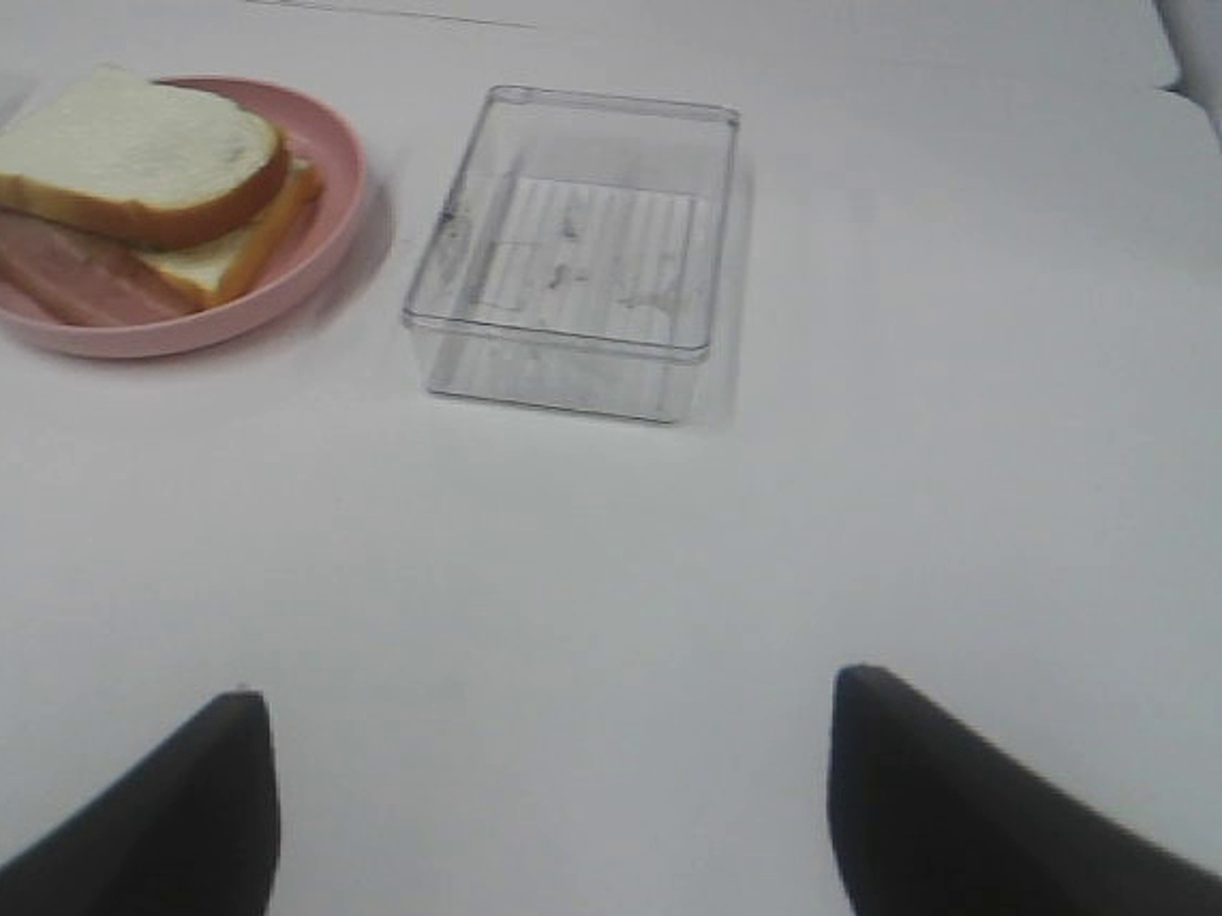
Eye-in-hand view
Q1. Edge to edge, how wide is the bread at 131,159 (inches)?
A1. Roughly 5.0 inches.

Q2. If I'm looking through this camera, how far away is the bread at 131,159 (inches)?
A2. Depth: 19.8 inches.

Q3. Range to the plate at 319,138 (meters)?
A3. Roughly 0.578 meters from the viewpoint.

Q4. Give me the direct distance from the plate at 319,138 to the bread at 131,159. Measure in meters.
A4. My estimate is 0.109 meters.

